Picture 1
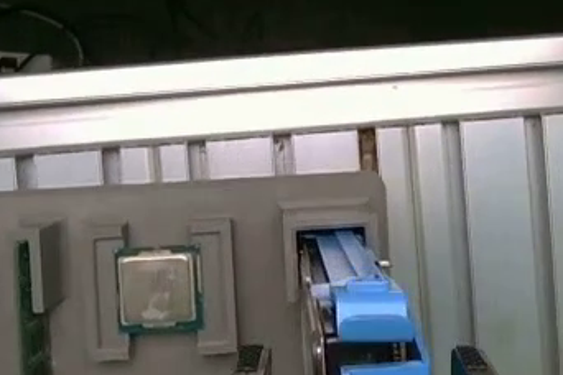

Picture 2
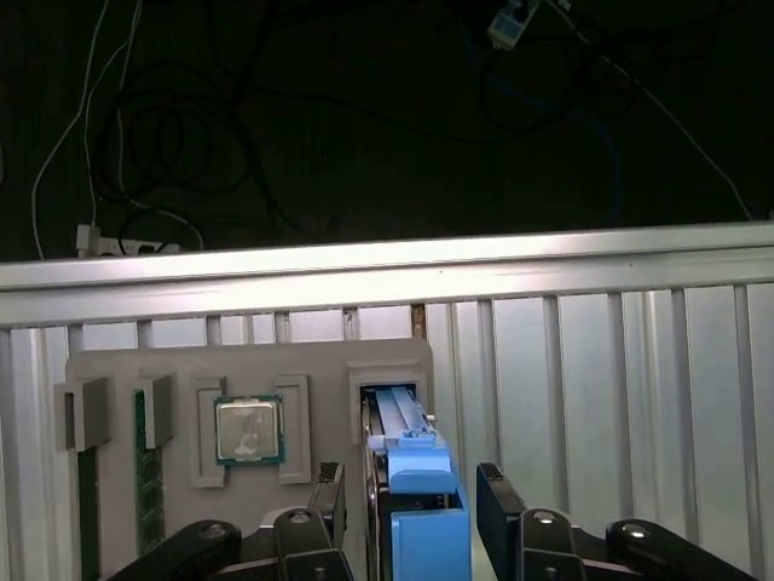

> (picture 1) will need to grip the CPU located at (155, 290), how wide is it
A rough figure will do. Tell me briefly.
4cm or so.
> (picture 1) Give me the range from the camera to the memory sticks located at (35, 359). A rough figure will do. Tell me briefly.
It's 27cm away.
